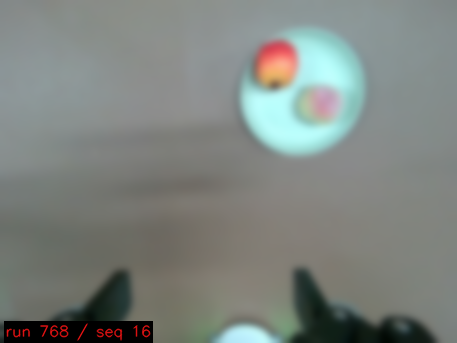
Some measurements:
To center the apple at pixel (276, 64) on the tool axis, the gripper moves 9.0 cm right and 20.2 cm up.
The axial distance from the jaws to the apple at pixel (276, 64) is 31.3 cm.
